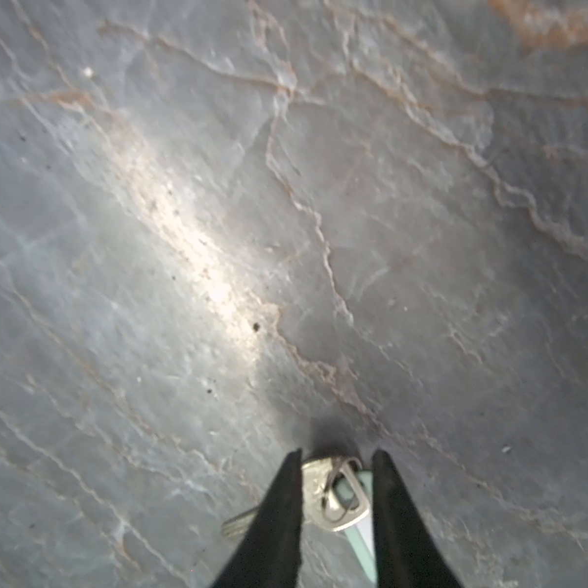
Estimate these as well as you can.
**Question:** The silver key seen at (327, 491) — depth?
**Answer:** 10.5 cm

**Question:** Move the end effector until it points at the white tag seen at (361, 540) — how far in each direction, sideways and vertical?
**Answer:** right: 1.0 cm / down: 3.7 cm

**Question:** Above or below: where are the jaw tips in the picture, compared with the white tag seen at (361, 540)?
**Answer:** above

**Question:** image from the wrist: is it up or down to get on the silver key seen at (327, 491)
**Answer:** down

